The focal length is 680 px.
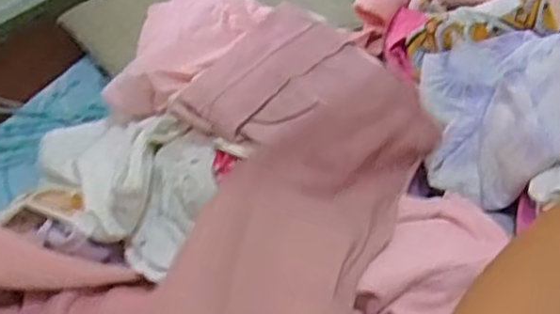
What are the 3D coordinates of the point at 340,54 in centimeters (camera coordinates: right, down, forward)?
(7.1, -11.9, 77.5)

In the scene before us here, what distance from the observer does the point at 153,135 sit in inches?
33.02

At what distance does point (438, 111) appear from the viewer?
73.6cm

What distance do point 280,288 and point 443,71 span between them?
1.142 ft

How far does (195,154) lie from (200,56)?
144 mm

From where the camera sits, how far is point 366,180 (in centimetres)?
68.6

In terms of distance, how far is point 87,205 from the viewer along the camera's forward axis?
0.81m

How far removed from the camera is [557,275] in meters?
0.33

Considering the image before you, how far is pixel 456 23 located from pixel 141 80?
1.272 ft

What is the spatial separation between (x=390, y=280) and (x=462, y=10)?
0.41 metres

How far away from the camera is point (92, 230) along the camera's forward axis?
79.0 cm

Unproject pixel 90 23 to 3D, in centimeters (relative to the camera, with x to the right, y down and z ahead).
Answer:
(-28.9, -21.2, 113.3)

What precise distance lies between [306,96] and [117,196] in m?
0.22

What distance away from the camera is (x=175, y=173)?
80.3cm

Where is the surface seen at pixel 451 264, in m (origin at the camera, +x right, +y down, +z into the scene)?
(0.150, 0.094, 0.576)

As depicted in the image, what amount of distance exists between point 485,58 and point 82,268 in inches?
20.18

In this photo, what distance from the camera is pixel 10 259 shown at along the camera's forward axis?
0.78m

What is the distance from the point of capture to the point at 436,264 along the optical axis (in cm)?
58.5
